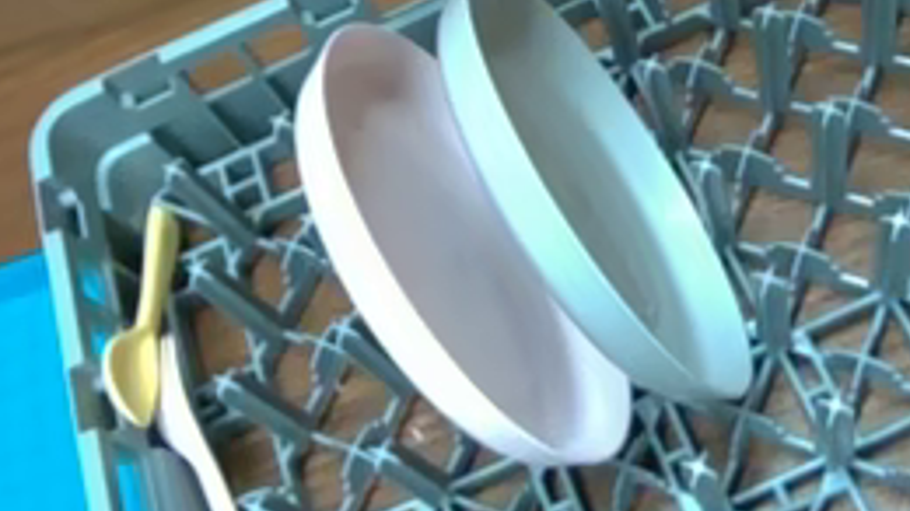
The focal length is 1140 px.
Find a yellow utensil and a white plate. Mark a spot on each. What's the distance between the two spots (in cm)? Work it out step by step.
Yellow utensil: at (131, 351), depth ≈ 47.9 cm
White plate: at (481, 320), depth ≈ 39.3 cm
Gap in the image plane ≈ 15.3 cm
Depth gap = 47.9 − 39.3 = 8.6 cm
Total distance = √(gap in the image plane² + depth gap²) = √(15.3² + 8.6²) = 17.6 cm
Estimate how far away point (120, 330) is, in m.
0.501
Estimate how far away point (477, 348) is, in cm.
37.4
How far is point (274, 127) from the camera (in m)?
0.585
